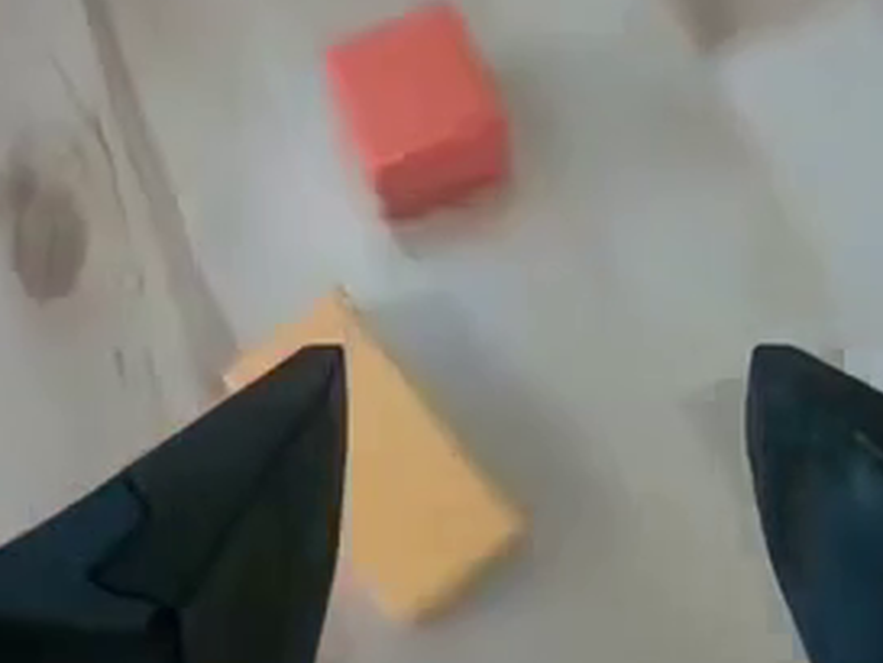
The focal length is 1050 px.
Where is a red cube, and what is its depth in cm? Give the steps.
Pixel: (415, 111)
Opposite edges: (386, 24), (458, 204)
Apparent span = √((458 − 386)² + (204 − 24)²) = 194 px
True span ≈ 4.2 cm
Depth = focal length × true span ÷ apparent span = 1050 × 4.2 ÷ 194 = 22.7 cm
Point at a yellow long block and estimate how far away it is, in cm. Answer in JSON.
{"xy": [399, 496], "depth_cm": 19.9}
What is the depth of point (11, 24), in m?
0.258
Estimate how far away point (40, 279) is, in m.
0.234
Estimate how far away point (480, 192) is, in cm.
23.3
